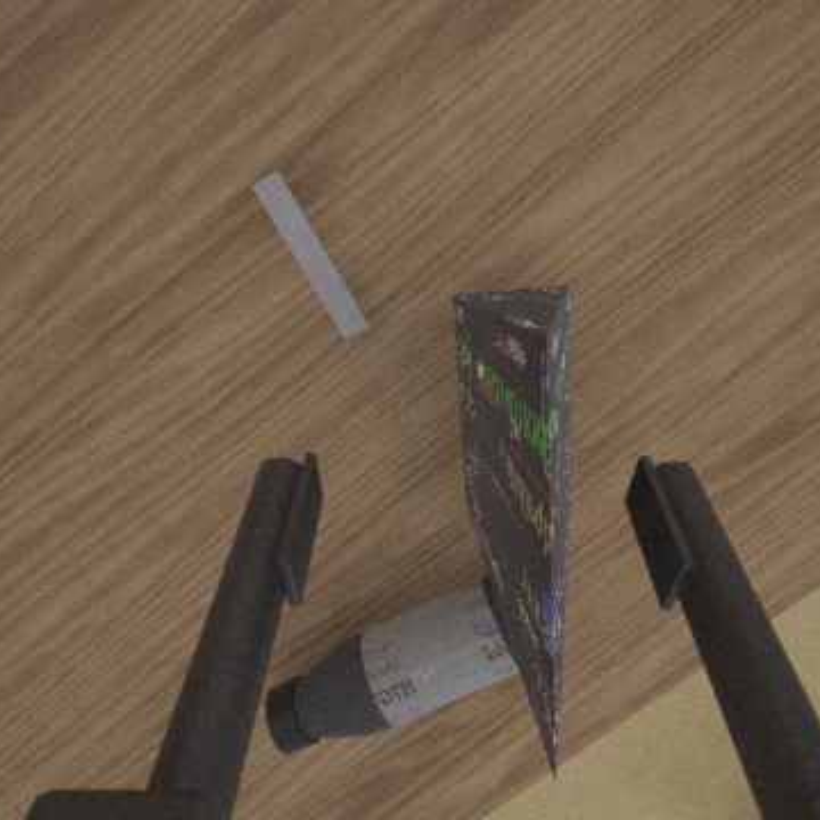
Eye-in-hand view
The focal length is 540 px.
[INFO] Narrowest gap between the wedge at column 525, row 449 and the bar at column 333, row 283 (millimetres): 36 mm
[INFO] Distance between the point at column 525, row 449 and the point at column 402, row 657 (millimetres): 155 mm
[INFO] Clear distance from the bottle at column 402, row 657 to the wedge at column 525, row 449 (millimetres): 26 mm
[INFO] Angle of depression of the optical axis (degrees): 75°
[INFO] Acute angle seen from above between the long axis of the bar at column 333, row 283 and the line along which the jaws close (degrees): 60°
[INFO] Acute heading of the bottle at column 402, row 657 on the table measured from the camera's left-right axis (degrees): 25°
